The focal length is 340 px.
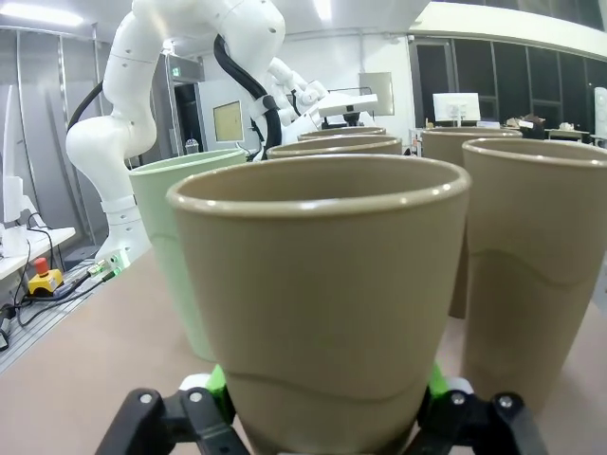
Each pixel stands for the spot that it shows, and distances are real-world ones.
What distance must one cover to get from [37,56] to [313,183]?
3.846m

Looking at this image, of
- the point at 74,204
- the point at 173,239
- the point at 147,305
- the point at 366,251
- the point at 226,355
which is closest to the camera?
the point at 366,251

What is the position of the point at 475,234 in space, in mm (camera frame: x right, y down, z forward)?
(84, -2, 151)

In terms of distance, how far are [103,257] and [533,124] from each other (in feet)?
6.420

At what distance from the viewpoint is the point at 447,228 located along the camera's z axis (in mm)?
65

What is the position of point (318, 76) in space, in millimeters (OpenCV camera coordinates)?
(241, -2703, 5191)

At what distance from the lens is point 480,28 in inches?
176.09

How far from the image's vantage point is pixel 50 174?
266.9 centimetres

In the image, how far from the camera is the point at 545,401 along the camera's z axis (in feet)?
0.531

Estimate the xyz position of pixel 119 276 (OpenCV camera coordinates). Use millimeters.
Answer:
(-276, 56, 457)

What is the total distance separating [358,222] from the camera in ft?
0.187

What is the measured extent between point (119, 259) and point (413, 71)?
558.0 centimetres

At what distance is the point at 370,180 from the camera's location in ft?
0.375

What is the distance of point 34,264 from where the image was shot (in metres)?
0.684

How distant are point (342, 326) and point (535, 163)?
0.336 ft

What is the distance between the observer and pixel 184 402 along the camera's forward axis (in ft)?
0.290

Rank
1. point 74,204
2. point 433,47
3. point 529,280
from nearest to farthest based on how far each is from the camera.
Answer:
point 529,280 → point 74,204 → point 433,47

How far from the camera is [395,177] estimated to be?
107mm

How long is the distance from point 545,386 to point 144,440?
0.201 m

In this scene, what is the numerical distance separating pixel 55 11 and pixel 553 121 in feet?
24.608

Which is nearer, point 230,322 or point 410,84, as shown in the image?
point 230,322

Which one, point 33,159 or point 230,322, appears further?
point 33,159

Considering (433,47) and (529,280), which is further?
(433,47)
